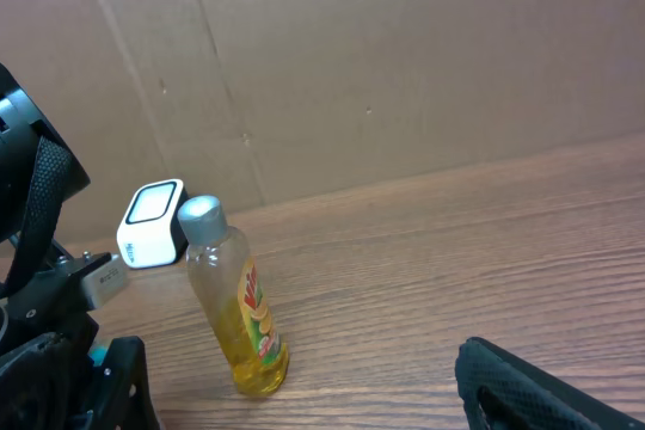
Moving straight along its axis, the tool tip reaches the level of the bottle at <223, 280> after 16 cm.
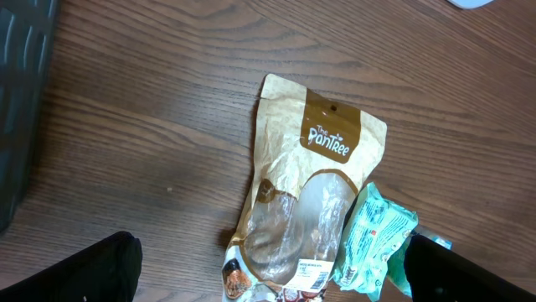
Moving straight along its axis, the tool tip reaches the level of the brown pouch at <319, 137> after 17 cm.
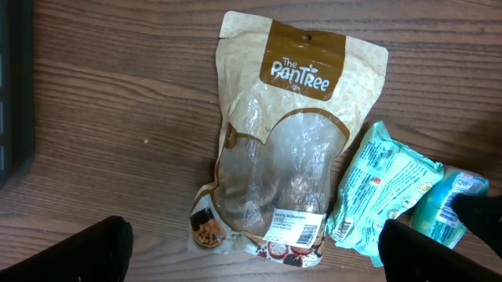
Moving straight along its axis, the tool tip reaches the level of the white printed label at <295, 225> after 10 cm.
